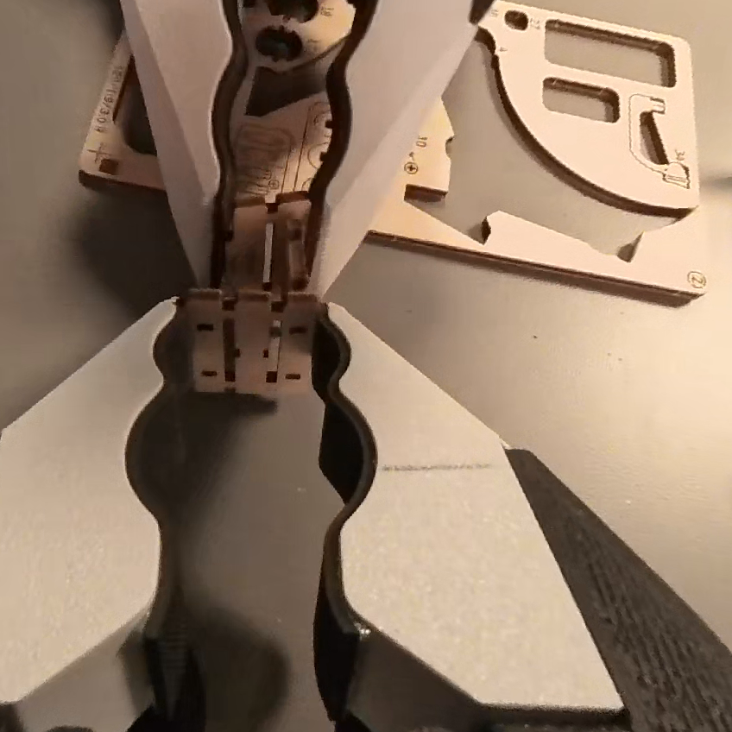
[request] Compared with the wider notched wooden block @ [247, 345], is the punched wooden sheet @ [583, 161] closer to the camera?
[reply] Nope
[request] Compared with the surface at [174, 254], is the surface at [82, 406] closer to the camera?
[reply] Yep
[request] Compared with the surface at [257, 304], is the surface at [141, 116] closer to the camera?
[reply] Nope
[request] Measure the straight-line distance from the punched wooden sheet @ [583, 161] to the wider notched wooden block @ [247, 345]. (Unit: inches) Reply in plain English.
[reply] Best guess: 4.7 in.
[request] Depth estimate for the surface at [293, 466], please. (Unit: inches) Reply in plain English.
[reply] It's 6.1 in away.
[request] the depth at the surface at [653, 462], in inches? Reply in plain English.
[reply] The depth is 7.1 in.
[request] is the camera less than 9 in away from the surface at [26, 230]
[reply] Yep
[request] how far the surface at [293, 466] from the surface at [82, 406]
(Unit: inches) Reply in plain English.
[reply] Around 2.6 in, point to point.
